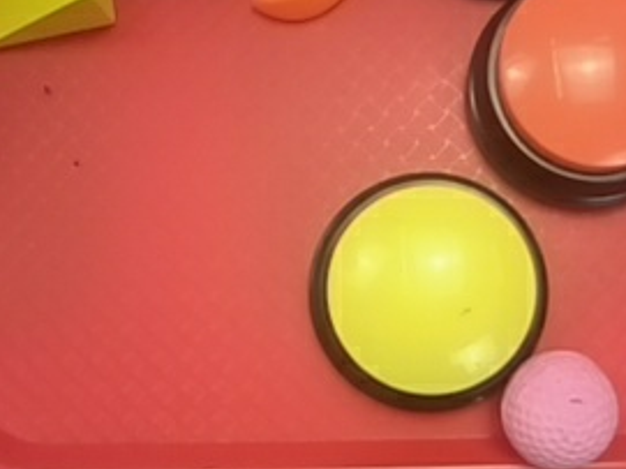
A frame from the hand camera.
To hold on to the pink ball at pixel (557,407) with a single half-width crop, which side should I cut away, right or left?
Answer:
Left
From the camera's viewpoint, should the yellow button at pixel (430,289) be moved right or left to close the sideways gap to the pink ball at pixel (557,407)?
Answer:
Right
Suppose the yellow button at pixel (430,289) and the pink ball at pixel (557,407) traded containers that were each made to measure. Which would end up not fitting, the pink ball at pixel (557,407) or the yellow button at pixel (430,289)?
Answer:
The yellow button
